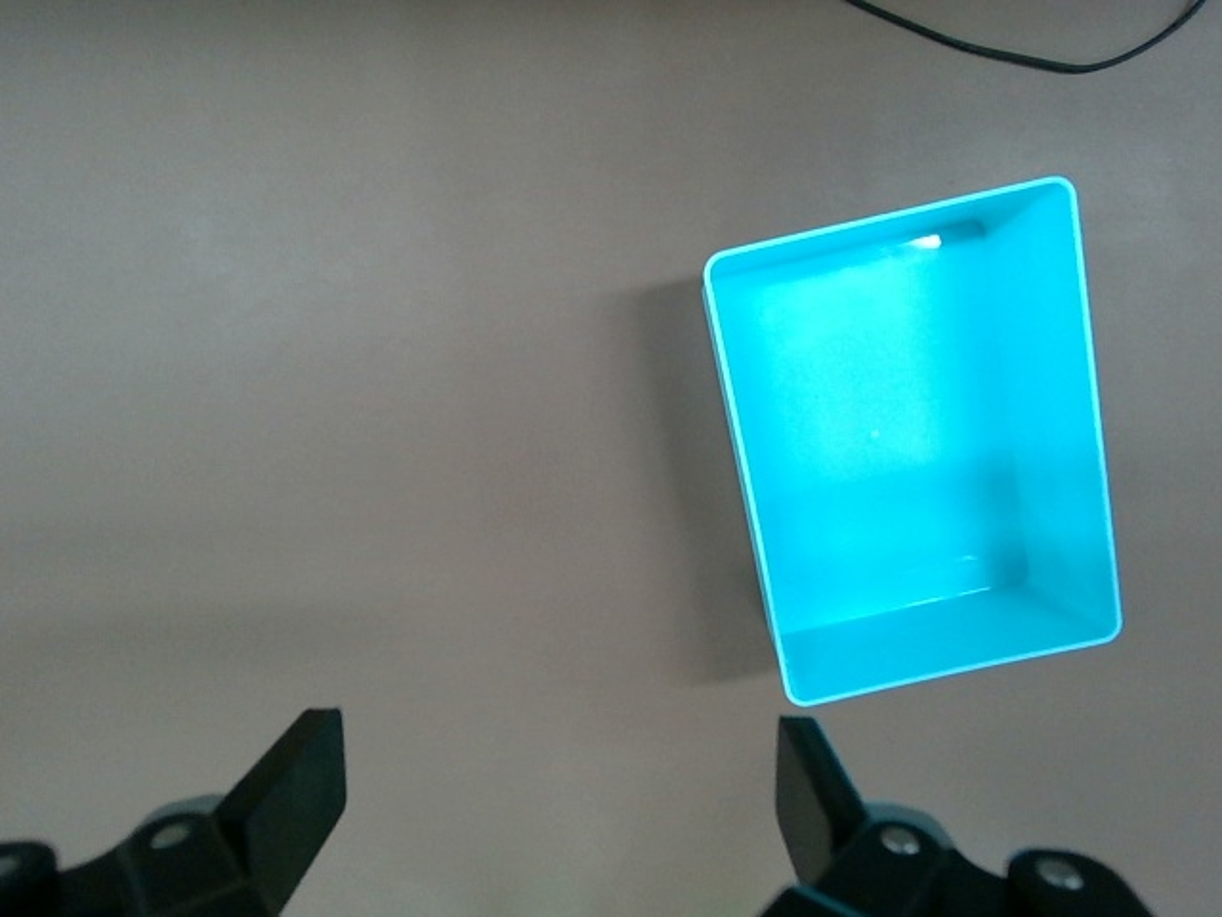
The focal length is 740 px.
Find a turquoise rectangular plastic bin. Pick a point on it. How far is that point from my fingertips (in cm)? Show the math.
Where the fingertips would meet: at (567, 730), depth ~ 16.4 cm
Turquoise rectangular plastic bin: at (905, 362), depth ~ 58.2 cm
Ahead = object depth - fingertip depth = 58.2 - 16.4 = 41.8 cm
Right of the fingertips ~ 24.0 cm
Down from the fingertips ~ -13.8 cm
Total distance = sqrt(ahead**2 + right**2 + down**2) = sqrt(41.8**2 + 24.0**2 + (-13.8)**2) = 50.1 cm
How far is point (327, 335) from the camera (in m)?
0.584
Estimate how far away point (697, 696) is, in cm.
62.8
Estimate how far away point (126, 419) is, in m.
0.595
